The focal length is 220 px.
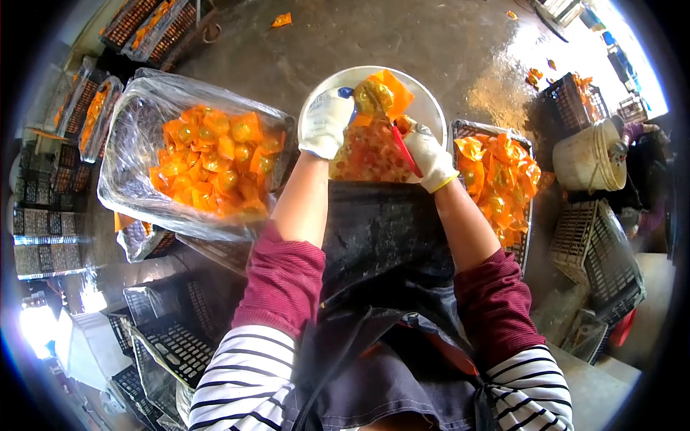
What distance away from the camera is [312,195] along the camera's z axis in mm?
286

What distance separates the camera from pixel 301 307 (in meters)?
0.217

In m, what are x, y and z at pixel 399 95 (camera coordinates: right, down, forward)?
(0.086, -0.184, 0.316)

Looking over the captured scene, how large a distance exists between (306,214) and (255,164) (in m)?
0.278

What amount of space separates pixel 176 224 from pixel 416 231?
0.506 metres

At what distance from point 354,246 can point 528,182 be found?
560 millimetres

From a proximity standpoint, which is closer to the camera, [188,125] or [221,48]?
[188,125]

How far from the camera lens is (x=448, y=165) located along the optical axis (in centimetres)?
31.2

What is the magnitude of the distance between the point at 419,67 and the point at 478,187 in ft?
2.016

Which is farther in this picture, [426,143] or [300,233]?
[426,143]

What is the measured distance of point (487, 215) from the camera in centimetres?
49.6

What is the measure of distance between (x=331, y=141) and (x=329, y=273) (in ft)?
0.691

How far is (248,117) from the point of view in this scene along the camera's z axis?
453 millimetres

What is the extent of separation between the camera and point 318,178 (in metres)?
0.294

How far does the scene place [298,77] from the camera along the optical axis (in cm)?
80.5

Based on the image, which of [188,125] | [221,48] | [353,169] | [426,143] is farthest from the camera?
[221,48]

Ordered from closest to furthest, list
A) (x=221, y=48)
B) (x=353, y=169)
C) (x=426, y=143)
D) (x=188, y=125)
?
(x=426, y=143), (x=188, y=125), (x=353, y=169), (x=221, y=48)

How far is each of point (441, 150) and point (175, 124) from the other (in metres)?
0.655

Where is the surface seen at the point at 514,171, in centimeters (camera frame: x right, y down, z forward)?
(47.4, -10.7, 48.8)

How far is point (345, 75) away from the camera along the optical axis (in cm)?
45.8

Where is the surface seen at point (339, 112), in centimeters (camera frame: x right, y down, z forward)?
(-1.1, -14.3, 30.5)

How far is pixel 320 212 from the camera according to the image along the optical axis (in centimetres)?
29.7

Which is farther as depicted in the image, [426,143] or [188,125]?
[188,125]
